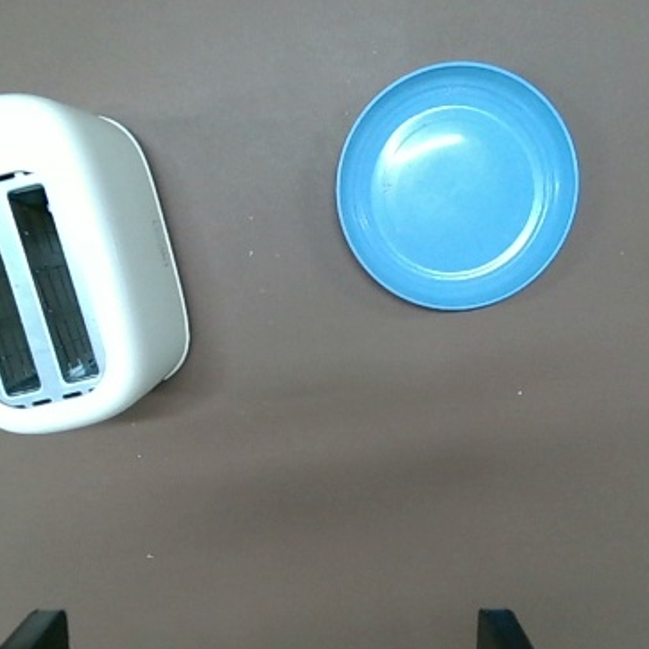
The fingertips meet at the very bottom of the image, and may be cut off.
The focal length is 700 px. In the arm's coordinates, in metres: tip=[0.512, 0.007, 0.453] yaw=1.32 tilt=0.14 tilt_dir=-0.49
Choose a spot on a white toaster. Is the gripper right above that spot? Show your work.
White toaster: pixel (36, 224)
Spot straight below the gripper: (325, 314)
Error right in the image ≈ -0.195 m
Error up in the image ≈ 0.086 m
Image right, in the arm's axes = (cos(yaw), sin(yaw)) = (cos(1.32), sin(1.32)) = (0.248, 0.969)
Image up, in the arm's axes = (-sin(yaw), cos(yaw)) = (-0.969, 0.248)
Move = error right × image right + error up × image up = -0.195 × (0.248, 0.969) + 0.086 × (-0.969, 0.248) = (-0.132, -0.168) m
Target = tip + move = (0.512, 0.007) + (-0.132, -0.168) = (0.380, -0.161) m
Length of the move = √((-0.132)² + (-0.168)²) = 0.214 m
Lined up (within 0.02 m)? 0.214 ≥ 0.02, so no
